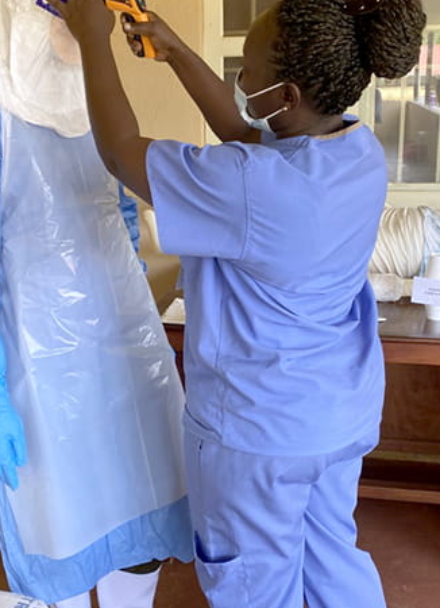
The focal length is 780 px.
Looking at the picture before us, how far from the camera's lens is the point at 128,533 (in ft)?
5.48

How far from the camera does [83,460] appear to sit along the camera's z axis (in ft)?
5.09

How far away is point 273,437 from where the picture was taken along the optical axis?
4.15 ft

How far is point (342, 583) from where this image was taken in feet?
4.82

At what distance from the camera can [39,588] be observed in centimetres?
155

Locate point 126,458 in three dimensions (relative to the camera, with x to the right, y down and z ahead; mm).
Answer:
(-195, 322, 1619)

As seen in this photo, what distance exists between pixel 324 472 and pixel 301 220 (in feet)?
1.57

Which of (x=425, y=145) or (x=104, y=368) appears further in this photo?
(x=425, y=145)

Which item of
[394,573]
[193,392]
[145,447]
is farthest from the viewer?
[394,573]

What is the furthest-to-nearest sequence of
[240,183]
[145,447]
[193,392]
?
[145,447]
[193,392]
[240,183]

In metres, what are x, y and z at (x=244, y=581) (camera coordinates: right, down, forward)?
(0.04, 0.47, 1.33)

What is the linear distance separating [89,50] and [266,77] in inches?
11.1

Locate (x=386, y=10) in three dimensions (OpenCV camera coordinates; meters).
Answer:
(0.24, -0.42, 1.15)

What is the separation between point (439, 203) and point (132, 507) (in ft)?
5.12

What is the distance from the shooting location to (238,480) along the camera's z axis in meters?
1.29

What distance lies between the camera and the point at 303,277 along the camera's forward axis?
3.92ft

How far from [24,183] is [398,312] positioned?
4.09 feet

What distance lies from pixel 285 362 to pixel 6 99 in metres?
0.69

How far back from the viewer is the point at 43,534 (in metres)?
1.52

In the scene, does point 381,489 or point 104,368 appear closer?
point 104,368

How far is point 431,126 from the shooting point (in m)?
2.63

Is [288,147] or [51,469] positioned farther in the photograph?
[51,469]

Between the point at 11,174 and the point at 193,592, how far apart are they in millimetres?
1312
